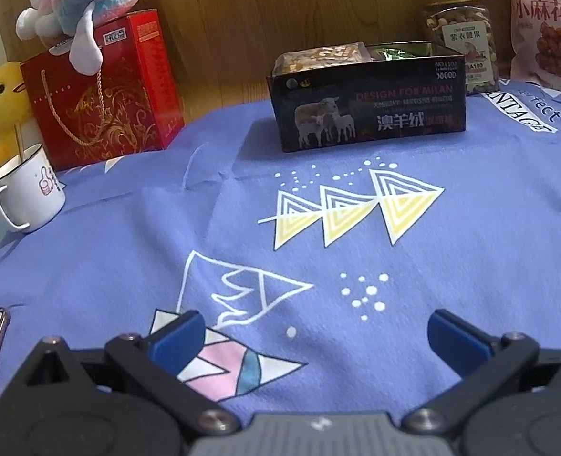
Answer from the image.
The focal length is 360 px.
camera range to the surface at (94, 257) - 29.6 centimetres.
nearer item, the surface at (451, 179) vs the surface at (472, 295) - The surface at (472, 295).
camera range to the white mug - 35.2 centimetres.
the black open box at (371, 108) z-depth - 33.5 centimetres.
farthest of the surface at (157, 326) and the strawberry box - Not visible.
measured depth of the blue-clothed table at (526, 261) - 19.0 centimetres.
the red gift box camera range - 42.0 centimetres.
